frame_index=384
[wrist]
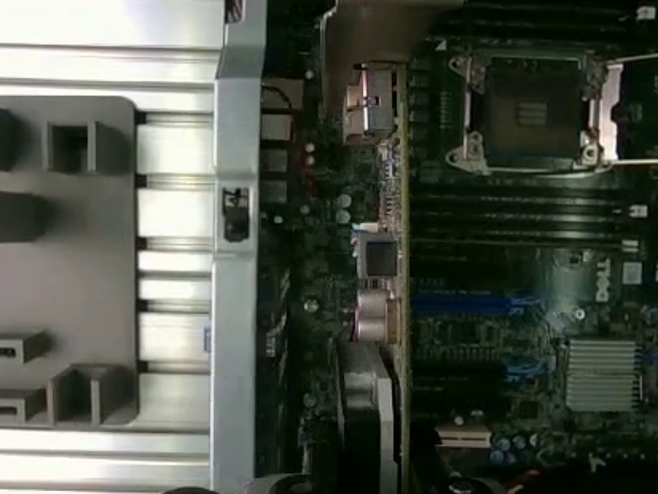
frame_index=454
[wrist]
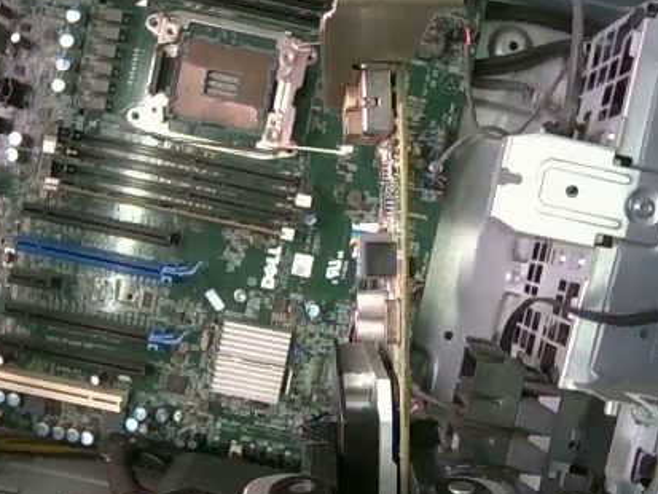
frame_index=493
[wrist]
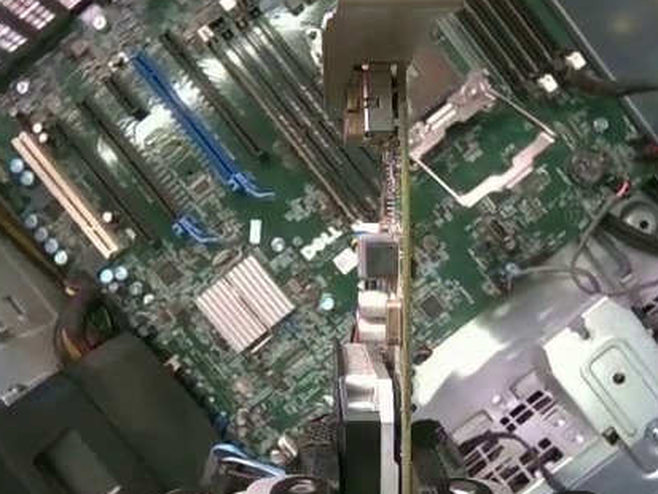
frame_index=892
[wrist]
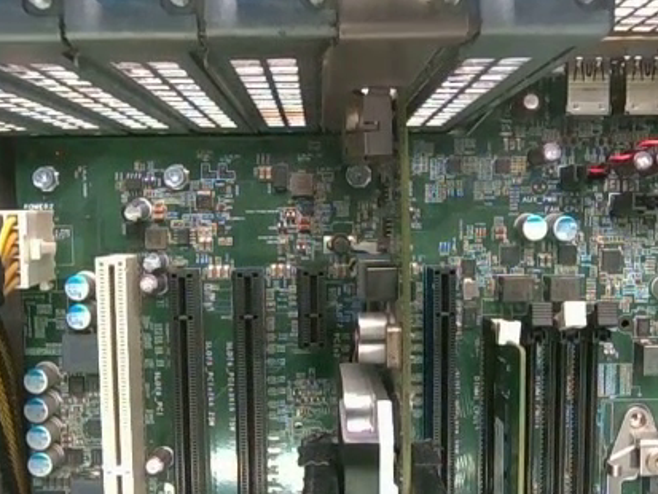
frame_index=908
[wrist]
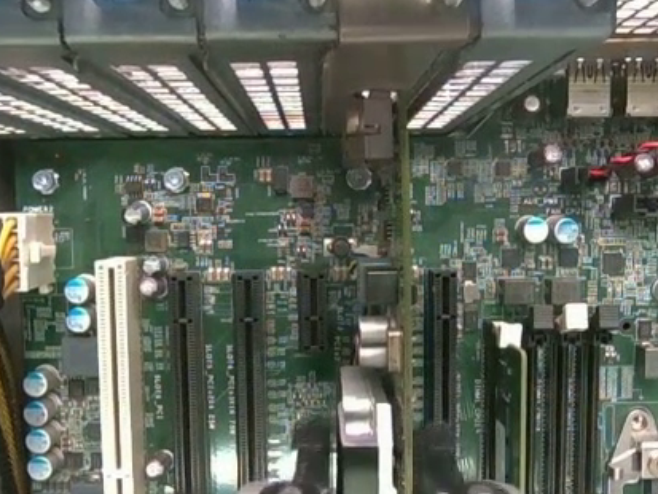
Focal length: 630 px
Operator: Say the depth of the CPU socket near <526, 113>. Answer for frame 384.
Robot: 38 cm
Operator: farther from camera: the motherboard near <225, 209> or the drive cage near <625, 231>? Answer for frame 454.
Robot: the motherboard
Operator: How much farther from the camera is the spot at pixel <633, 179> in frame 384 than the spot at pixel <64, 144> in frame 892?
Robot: 18 cm
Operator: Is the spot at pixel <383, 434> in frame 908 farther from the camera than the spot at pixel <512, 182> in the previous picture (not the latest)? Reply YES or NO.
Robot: NO
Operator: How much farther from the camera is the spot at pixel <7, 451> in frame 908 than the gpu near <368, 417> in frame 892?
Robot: 6 cm
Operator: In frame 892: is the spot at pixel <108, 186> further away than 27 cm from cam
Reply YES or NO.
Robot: NO
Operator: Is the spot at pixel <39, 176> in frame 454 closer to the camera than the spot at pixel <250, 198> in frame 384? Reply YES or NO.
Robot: NO
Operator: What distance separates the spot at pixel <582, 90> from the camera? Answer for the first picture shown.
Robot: 38 cm
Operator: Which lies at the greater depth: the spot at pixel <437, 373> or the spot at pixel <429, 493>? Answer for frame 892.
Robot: the spot at pixel <437, 373>
